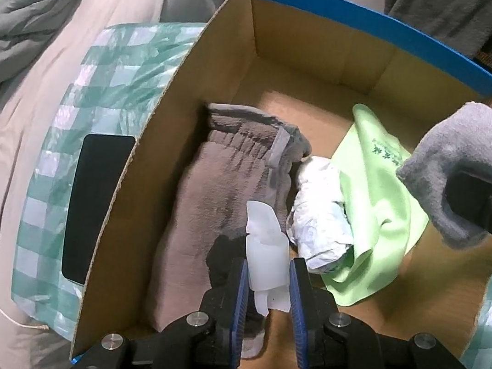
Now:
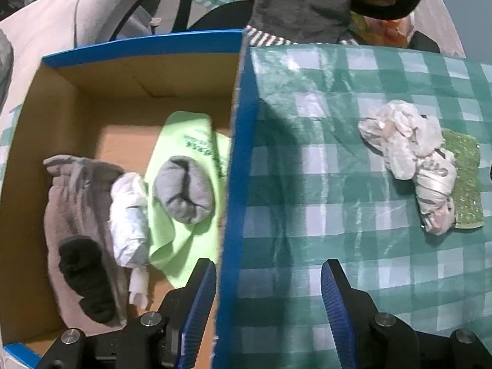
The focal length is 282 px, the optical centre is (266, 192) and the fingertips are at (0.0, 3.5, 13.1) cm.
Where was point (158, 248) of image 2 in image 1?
[353, 260]
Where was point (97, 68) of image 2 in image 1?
[310, 21]
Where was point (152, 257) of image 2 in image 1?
[340, 268]
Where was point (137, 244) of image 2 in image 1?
[343, 251]
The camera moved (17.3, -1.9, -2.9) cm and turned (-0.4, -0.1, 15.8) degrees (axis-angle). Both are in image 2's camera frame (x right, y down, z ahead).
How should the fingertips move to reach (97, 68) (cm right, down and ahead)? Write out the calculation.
Match in image 1: (310, 21)
Lens distortion: too large to triangulate
Depth by eye: about 22.4 cm
Right of the camera: about -16.8 cm
Down from the camera: about -12.4 cm
From the fingertips = (right, down, depth) - fingertips = (-16.8, -12.4, 22.4) - (0.0, 3.5, 13.1) = (-16.8, -15.9, 9.3) cm
Between the fingers? no
